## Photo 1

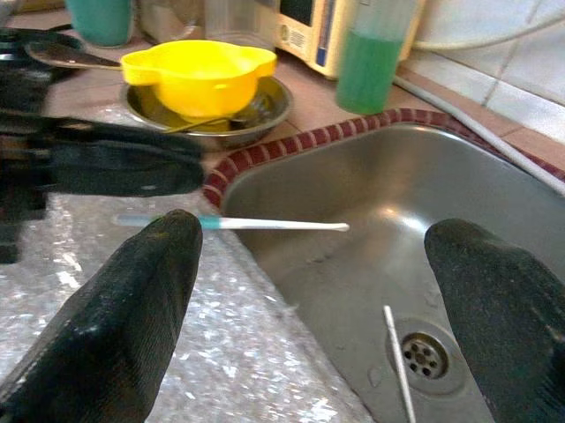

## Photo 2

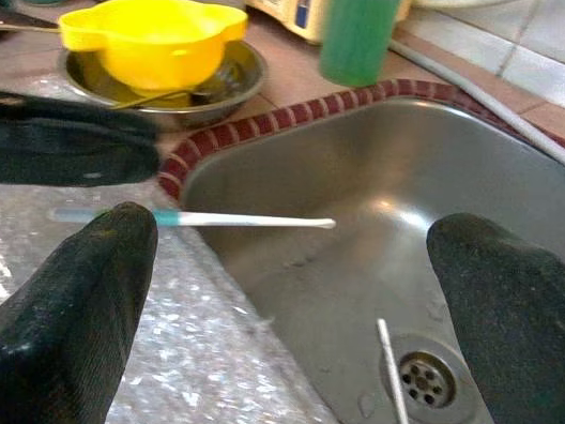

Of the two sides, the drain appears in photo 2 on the right.
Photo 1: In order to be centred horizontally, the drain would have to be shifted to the left.
